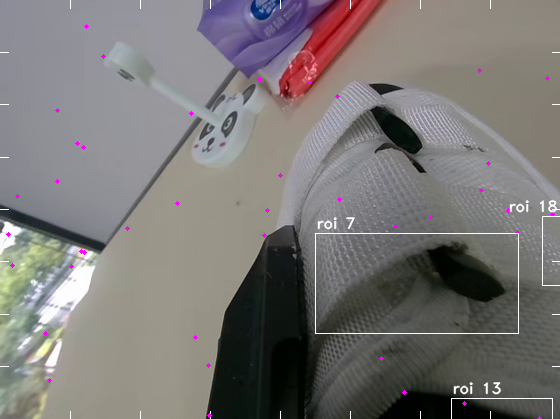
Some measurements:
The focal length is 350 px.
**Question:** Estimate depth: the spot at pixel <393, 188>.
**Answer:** It's about 6.1 centimeters away.

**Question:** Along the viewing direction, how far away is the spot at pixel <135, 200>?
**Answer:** It's 76.9 centimeters away.

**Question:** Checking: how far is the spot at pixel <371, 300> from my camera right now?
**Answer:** 6.0 centimeters.

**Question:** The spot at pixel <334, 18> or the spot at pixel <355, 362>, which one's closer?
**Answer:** Should be the spot at pixel <355, 362>.

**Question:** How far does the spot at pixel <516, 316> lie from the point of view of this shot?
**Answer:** 6.0 centimeters.

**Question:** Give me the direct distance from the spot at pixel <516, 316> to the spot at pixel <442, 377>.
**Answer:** approx 1.9 centimeters

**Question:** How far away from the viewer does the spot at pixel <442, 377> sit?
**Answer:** It's roughly 5.4 centimeters from the lens.

